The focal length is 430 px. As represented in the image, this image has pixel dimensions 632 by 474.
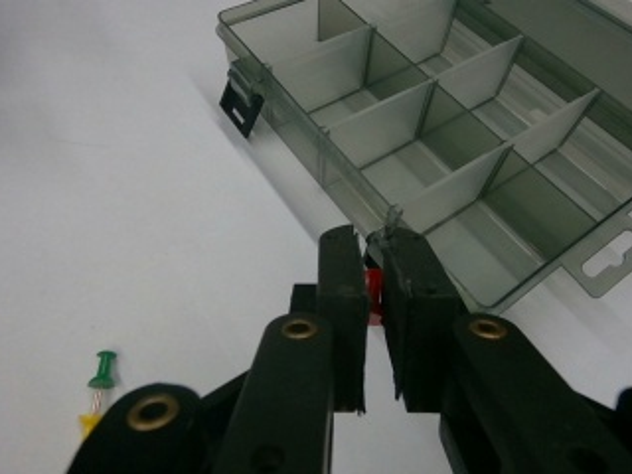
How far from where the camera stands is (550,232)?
0.615ft

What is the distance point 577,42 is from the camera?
0.906 ft

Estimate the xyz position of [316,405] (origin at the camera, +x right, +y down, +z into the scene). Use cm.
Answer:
(0.0, 2.2, 5.5)

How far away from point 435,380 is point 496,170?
14.1 cm

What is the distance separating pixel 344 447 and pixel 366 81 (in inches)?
7.53

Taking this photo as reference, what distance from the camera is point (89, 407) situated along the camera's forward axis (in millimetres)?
165

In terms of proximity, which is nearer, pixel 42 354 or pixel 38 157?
pixel 42 354

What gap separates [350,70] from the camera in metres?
0.234

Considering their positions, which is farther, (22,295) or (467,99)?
(467,99)

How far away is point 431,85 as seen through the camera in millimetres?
200

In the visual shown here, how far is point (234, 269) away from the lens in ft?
0.636

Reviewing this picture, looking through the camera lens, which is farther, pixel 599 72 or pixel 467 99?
pixel 599 72

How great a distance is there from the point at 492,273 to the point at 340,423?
9.5 centimetres

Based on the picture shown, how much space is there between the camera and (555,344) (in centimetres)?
17.8

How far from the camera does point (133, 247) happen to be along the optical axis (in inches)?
7.84

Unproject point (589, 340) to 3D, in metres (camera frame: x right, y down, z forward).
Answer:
(0.118, 0.045, 0.179)

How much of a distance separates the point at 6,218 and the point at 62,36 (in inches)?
5.35
